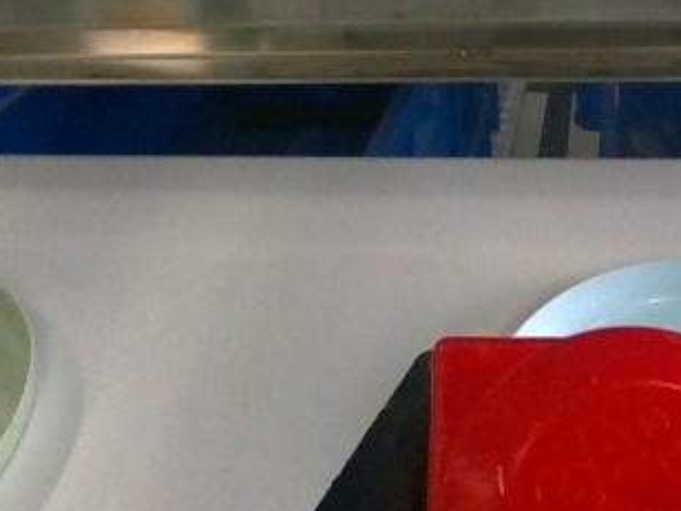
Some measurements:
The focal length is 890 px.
Need the farther of point <452, 505> and point <414, 270> from the camera.
point <414, 270>
Need the farther of point <321, 419> and point <474, 430> from the camera.
point <321, 419>
Find the distance between point <679, 301> and the camera.
39.8cm
Quick one: depth of point <434, 295>?
44.2cm
How far does the camera sit from point <489, 63>?
42.3cm
Based on this photo, what's the distance between point <321, 419> and point <679, 301>?
17.2cm
